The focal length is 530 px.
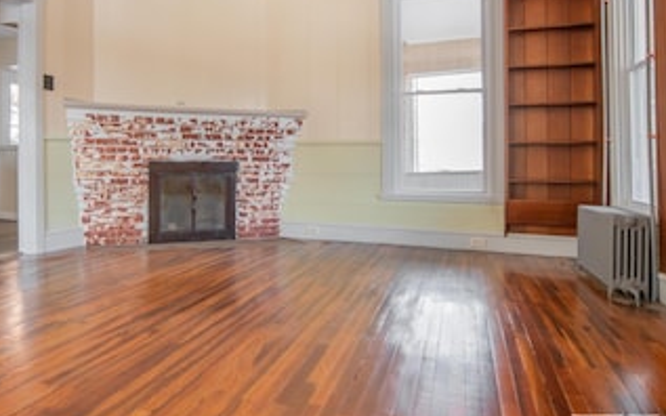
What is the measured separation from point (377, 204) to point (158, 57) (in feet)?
8.46

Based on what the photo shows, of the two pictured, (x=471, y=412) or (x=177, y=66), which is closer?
(x=471, y=412)

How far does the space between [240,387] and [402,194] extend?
11.8 ft

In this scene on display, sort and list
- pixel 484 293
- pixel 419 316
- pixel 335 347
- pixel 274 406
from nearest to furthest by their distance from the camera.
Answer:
pixel 274 406, pixel 335 347, pixel 419 316, pixel 484 293

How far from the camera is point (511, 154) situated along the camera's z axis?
484 cm

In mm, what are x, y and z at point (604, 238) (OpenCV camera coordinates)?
(1578, 155, 3593)

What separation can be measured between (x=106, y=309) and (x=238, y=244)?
231 centimetres

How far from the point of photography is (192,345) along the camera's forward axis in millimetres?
2223

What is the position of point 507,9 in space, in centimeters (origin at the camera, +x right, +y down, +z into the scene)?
(142, -169, 465)

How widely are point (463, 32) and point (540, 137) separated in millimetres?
1219

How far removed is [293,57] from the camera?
212 inches

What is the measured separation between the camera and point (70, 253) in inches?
162

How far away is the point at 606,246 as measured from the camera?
3.55 m

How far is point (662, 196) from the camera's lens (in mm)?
3357

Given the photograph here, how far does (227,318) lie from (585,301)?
204cm

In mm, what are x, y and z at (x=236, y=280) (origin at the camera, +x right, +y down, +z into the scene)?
(-654, 464, 3459)

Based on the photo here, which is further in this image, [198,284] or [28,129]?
[28,129]

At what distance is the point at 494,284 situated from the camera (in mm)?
3703

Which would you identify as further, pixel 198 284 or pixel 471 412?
pixel 198 284

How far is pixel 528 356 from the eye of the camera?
2390 mm

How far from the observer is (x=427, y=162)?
5.33 metres

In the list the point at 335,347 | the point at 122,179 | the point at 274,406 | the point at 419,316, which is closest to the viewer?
the point at 274,406

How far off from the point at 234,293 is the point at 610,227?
2232mm
